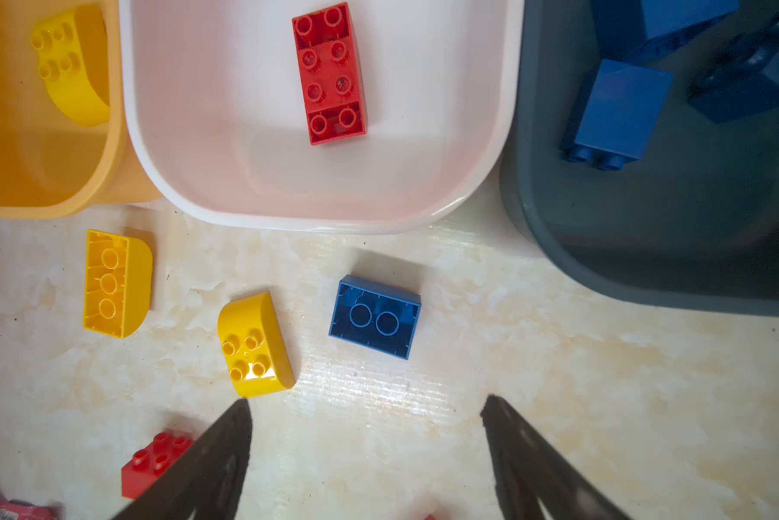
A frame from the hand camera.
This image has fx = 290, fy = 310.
If I want a cropped picture showing the blue lego at (376, 311) without the bigger blue brick at (645, 29), should I cut from the left or right side? -> Right.
Suppose a fan blew on the bigger blue brick at (645, 29) from the side that faces away from the centre of the picture. Which way would it get pushed, right or left? -> Left.
With y pointing up, when moving the mouse from the blue lego at (376, 311) to the bigger blue brick at (645, 29), is the vertical offset negative or positive? -> Positive.
